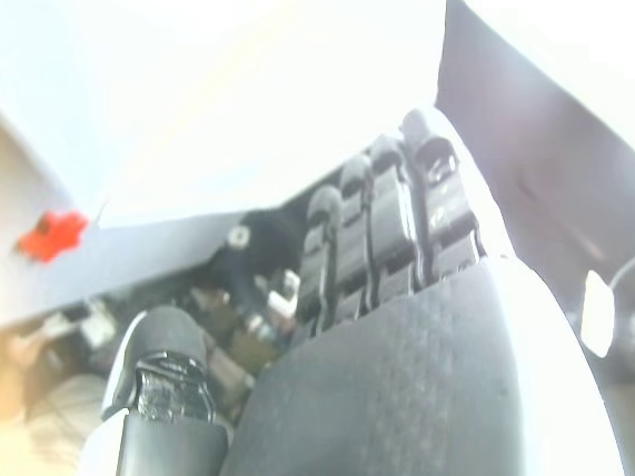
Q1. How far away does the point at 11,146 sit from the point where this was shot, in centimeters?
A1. It's about 27.9 centimeters away.

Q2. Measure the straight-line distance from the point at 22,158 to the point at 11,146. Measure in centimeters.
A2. About 1.7 centimeters, straight-line.

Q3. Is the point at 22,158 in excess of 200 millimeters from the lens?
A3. yes

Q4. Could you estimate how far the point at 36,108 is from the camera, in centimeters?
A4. Roughly 12.4 centimeters from the viewpoint.

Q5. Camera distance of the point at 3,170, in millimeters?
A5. The point at 3,170 sits about 288 millimeters away.

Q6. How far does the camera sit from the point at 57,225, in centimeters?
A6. Somewhere near 36.5 centimeters.

